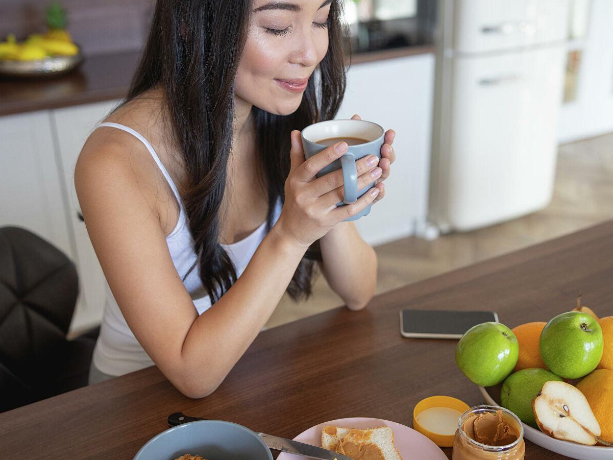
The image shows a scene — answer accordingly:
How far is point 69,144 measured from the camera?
2.26 metres

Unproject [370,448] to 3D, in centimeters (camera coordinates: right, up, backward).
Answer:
(8, -26, -84)

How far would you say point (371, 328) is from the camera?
115cm

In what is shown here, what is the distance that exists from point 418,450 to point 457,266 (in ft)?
7.11

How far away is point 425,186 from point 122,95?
1371 millimetres

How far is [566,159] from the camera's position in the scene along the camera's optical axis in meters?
3.99

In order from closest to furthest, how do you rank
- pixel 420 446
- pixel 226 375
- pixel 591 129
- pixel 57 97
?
1. pixel 420 446
2. pixel 226 375
3. pixel 57 97
4. pixel 591 129

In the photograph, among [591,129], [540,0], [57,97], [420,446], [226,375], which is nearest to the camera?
[420,446]

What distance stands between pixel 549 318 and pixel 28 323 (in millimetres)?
966

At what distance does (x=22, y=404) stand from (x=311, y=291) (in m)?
0.57

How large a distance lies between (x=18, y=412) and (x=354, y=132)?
600 mm

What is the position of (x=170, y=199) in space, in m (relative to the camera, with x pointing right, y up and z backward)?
(-0.22, 0.05, -1.15)

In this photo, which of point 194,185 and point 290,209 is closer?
point 290,209

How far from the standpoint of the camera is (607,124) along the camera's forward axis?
4.40 meters

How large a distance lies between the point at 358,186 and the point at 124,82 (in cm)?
165

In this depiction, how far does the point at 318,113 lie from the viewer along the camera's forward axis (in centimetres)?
134

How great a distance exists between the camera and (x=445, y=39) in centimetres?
285

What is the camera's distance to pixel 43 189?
228 centimetres

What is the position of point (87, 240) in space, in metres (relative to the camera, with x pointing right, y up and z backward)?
(-0.74, -0.04, -2.41)

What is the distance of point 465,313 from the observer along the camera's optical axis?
115cm

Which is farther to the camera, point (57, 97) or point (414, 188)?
point (414, 188)

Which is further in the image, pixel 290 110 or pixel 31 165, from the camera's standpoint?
pixel 31 165

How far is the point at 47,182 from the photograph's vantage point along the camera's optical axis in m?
2.27
